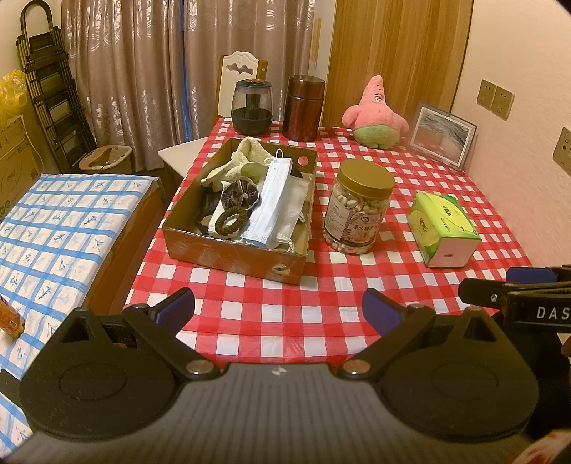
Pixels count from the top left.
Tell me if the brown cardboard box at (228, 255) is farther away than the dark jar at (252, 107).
nope
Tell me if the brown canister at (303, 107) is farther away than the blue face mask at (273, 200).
yep
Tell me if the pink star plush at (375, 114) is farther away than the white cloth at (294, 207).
yep
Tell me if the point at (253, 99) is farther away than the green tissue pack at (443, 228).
yep
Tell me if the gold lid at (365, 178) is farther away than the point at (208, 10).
nope
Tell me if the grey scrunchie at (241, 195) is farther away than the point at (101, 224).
nope
